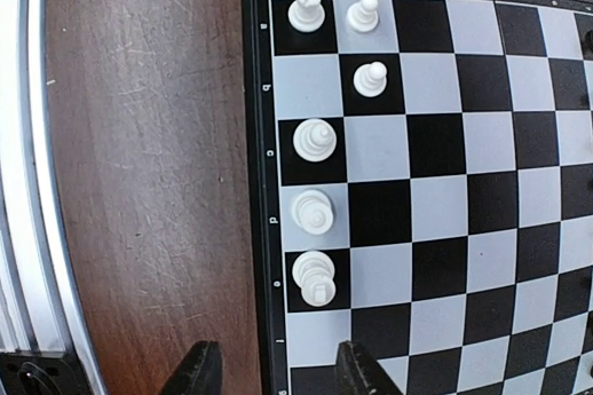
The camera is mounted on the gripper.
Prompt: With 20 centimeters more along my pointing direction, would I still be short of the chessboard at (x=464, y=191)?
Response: No.

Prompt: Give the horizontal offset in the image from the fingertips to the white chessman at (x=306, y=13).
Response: Right: 1.4 centimeters.

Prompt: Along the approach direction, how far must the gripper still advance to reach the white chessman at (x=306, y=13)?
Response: Approx. 12.5 centimeters.

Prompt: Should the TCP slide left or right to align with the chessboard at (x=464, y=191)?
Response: Right.

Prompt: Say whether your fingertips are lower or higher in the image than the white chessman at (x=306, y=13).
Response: Lower.

